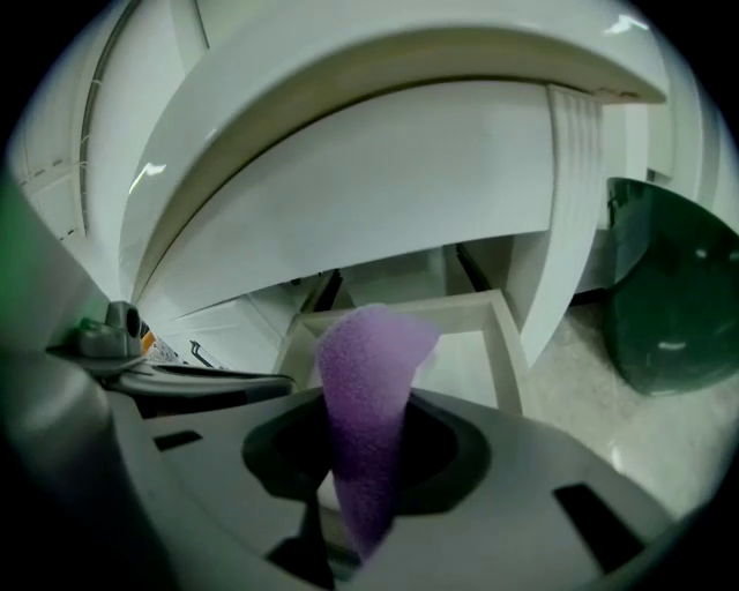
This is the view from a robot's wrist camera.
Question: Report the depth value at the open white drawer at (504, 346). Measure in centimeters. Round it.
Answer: 13 centimeters.

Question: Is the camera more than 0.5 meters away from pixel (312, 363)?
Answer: No.

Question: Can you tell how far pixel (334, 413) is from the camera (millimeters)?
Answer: 72 millimeters.

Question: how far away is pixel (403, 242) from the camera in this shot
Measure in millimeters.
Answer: 107 millimeters.

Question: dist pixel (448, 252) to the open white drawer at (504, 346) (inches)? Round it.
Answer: 14 inches.

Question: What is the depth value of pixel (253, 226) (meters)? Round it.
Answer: 0.11 meters.

